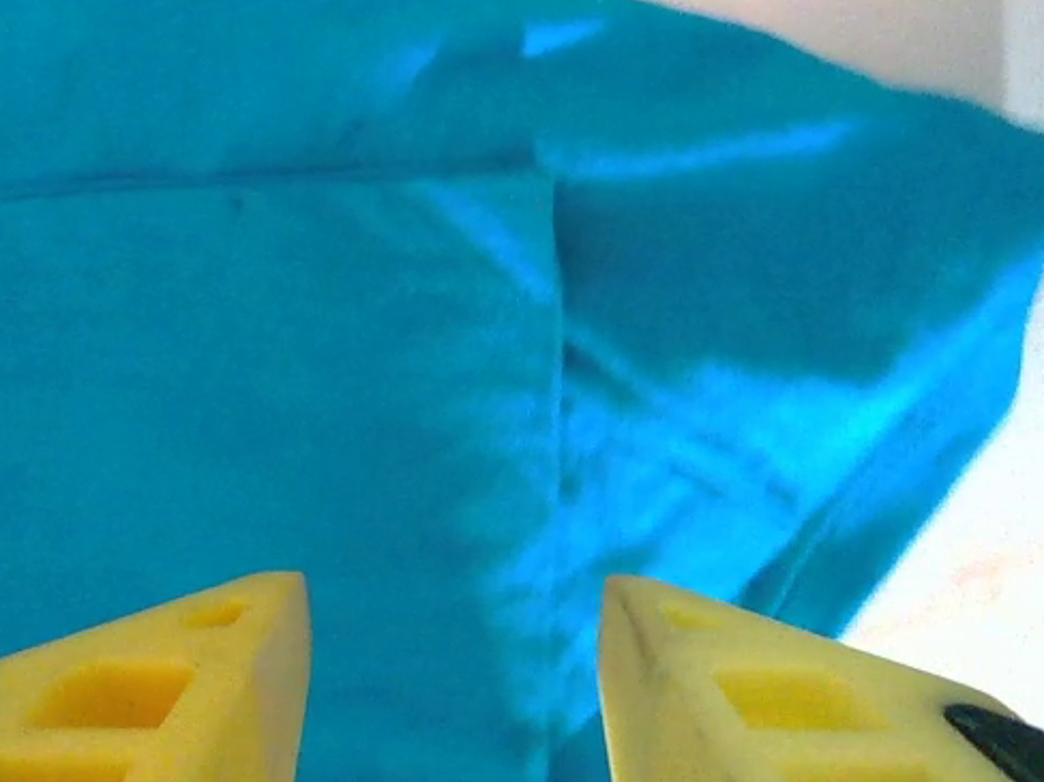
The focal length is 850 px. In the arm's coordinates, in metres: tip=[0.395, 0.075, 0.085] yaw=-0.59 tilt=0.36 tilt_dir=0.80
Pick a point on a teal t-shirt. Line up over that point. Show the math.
Teal t-shirt: at (194, 294)
Where the gripper would land: (433, 453)
Error right in the picture ~ -0.044 m
Error up in the picture ~ 0.030 m
Picture right, in the arm's axes = (cos(yaw), sin(yaw)) = (cos(-0.59), sin(-0.59)) = (0.831, -0.556)
Picture up, in the arm's axes = (-sin(yaw), cos(yaw)) = (0.556, 0.831)
Move = error right * picture right + error up * picture up = -0.044 * (0.831, -0.556) + 0.030 * (0.556, 0.831) = (-0.020, 0.049) m
Target = tip + move = (0.395, 0.075) + (-0.020, 0.049) = (0.375, 0.124) m
Distance to move = sqrt((-0.020)**2 + 0.049**2) = 0.053 m
Already lined up (within 0.02 m)? 0.053 >= 0.02, so no
